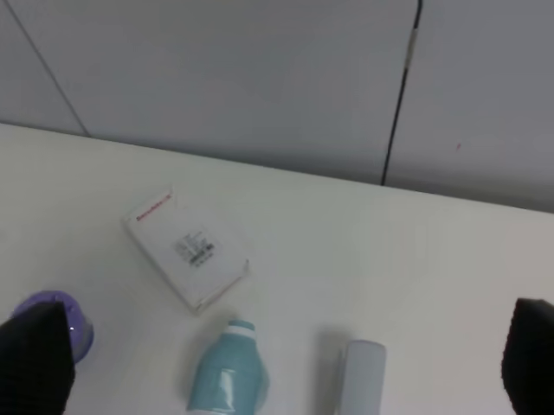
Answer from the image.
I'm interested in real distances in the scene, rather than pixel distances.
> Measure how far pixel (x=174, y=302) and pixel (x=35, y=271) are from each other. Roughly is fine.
18 centimeters.
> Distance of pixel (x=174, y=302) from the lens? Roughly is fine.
59 centimeters.
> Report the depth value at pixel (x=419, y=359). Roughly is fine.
54 centimeters.
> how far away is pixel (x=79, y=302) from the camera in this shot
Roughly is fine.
60 centimeters.
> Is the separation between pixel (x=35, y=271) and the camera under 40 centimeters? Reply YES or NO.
NO.
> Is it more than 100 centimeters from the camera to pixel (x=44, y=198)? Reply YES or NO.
NO.
